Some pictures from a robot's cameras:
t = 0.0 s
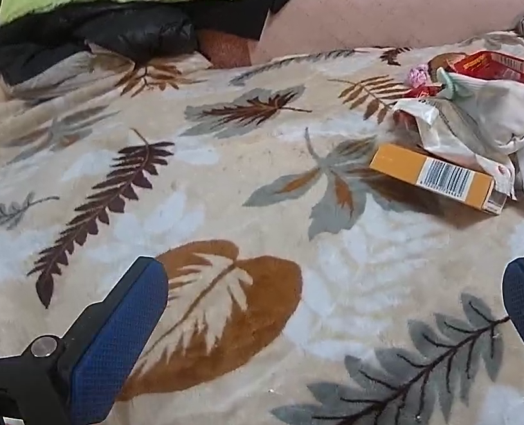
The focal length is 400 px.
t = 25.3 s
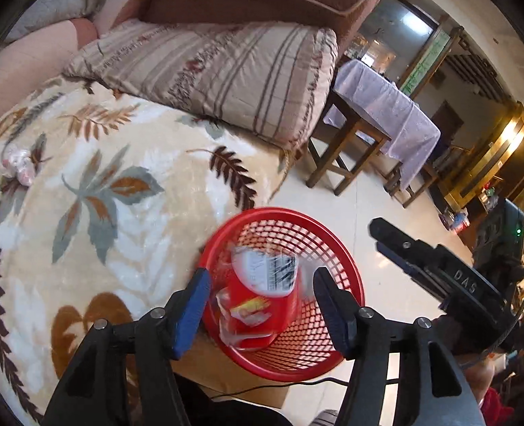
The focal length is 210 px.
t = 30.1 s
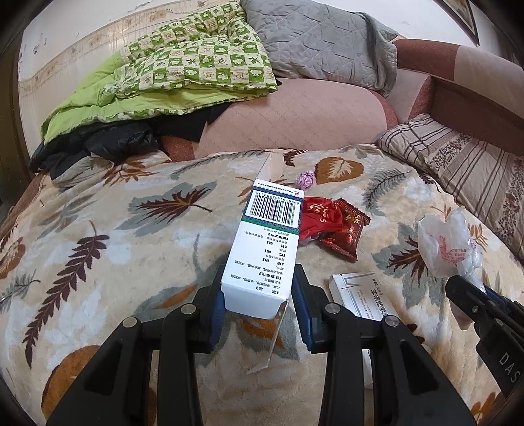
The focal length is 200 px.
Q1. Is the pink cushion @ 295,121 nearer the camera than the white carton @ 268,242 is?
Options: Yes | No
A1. No

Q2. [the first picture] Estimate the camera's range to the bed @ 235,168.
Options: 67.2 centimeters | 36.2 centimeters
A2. 36.2 centimeters

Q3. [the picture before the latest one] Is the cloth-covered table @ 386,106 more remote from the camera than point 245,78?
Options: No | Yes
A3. Yes

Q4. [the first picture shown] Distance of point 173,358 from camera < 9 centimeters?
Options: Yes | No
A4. No

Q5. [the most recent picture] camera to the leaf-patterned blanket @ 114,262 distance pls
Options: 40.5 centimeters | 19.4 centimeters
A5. 19.4 centimeters

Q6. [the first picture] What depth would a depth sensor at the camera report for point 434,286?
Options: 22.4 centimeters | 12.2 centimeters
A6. 22.4 centimeters

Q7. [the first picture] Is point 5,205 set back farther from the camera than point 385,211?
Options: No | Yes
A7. Yes

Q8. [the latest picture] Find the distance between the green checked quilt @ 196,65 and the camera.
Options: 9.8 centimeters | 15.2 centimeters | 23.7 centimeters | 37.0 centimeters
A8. 37.0 centimeters

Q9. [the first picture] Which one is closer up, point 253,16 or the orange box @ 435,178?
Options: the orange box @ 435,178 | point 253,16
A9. the orange box @ 435,178

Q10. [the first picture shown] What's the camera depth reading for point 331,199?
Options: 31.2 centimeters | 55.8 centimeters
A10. 31.2 centimeters

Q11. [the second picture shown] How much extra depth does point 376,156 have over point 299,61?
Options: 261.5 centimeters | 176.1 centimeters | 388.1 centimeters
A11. 176.1 centimeters

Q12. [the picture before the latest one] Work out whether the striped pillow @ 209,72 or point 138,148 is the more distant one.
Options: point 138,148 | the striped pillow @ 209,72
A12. the striped pillow @ 209,72

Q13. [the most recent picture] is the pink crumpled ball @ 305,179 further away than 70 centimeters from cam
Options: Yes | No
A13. No

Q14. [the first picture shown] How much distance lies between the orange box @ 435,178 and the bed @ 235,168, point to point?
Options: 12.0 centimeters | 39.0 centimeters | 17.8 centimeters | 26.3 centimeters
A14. 17.8 centimeters

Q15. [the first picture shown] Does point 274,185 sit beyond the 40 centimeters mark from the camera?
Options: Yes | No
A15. No

